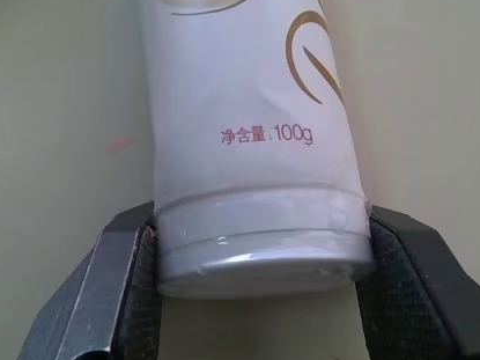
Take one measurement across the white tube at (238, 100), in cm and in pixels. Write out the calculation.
Real size ≈ 3.8 cm
Endpoints: (152, 107), (340, 93)
Size in the image = √((340 − 152)² + (107 − 93)²) = 189 px
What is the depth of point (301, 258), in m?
0.07
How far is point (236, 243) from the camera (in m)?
0.07
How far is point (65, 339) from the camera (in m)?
0.06
